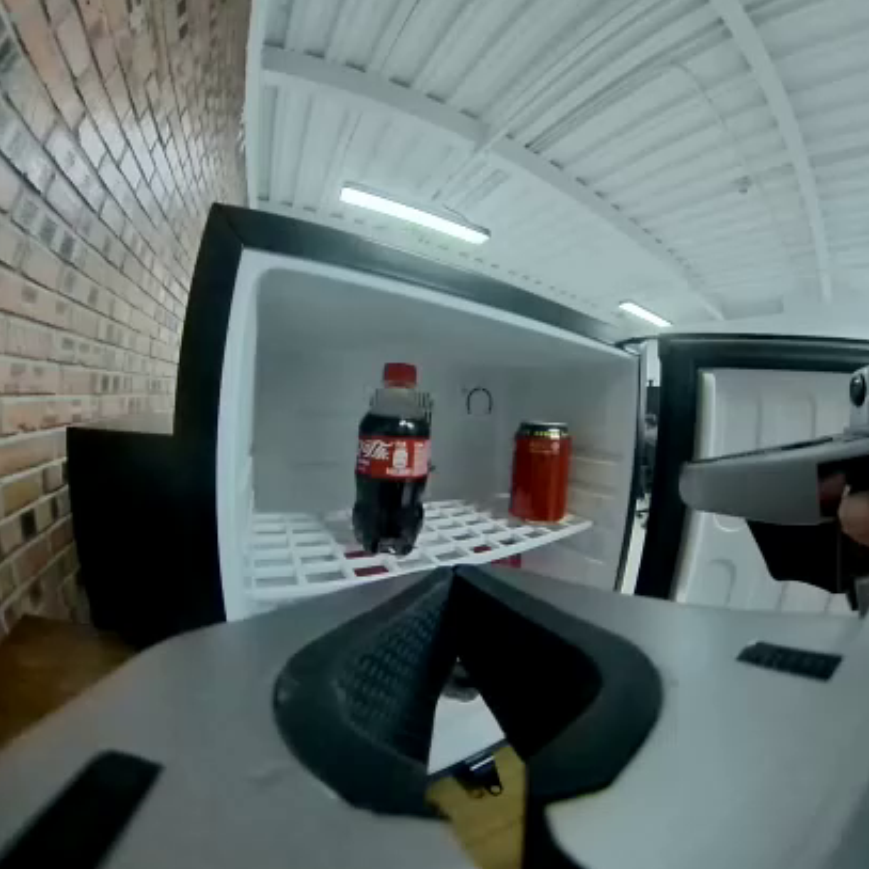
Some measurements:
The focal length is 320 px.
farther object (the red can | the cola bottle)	The red can.
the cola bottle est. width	5.8 cm.
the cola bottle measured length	15.1 cm.
